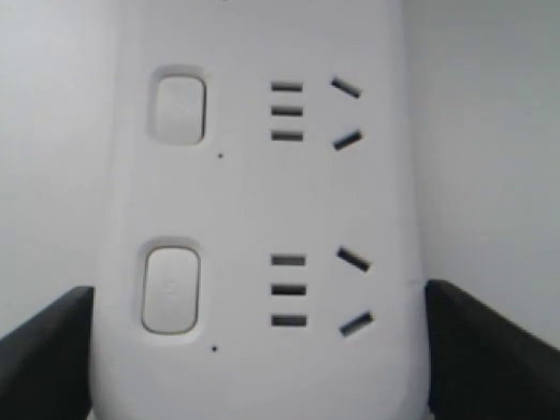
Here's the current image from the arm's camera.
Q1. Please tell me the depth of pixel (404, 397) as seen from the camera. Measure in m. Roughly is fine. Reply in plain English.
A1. Maybe 0.10 m.

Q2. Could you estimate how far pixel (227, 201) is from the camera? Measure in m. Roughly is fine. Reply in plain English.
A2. Its depth is about 0.11 m.

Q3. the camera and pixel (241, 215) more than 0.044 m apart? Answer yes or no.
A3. Yes

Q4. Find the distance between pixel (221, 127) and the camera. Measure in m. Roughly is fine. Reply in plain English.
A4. The camera is 0.11 m from pixel (221, 127).

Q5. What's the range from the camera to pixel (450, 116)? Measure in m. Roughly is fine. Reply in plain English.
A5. It's 0.16 m away.

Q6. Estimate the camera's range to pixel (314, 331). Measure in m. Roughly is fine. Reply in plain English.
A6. Pixel (314, 331) sits about 0.10 m away.

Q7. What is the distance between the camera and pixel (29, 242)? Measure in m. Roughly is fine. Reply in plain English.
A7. 0.13 m from the camera.

